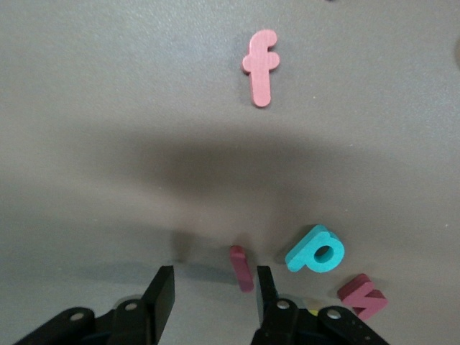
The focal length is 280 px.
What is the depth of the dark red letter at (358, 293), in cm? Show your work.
Real span ≈ 2.6 cm
Opposite edges: (348, 281), (374, 313)
Apparent span = √((374 − 348)² + (313 − 281)²) = 41 px
Depth = focal length × real span ÷ apparent span = 280 × 2.6 ÷ 41 = 17.8 cm
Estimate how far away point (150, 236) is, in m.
0.156
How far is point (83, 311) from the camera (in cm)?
10.9
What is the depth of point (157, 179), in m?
0.146
